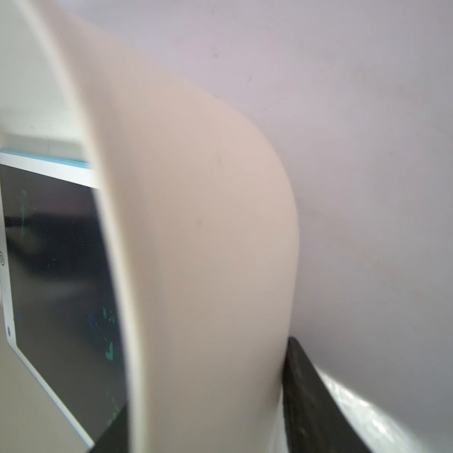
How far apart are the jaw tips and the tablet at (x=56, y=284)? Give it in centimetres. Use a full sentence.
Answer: The distance from the fingertips to the tablet at (x=56, y=284) is 13.7 cm.
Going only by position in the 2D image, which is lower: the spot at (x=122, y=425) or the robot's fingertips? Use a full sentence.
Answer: In the 2D image, the spot at (x=122, y=425) appears lower than the robot's fingertips.
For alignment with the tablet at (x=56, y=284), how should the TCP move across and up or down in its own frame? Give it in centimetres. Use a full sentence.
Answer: In the end effector's frame, pointing the fingers straight at the tablet at (x=56, y=284) calls for a shift of 11.4 cm to the left and 2.7 cm down.
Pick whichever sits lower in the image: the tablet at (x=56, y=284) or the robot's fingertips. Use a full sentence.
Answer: The robot's fingertips are lower in the image.
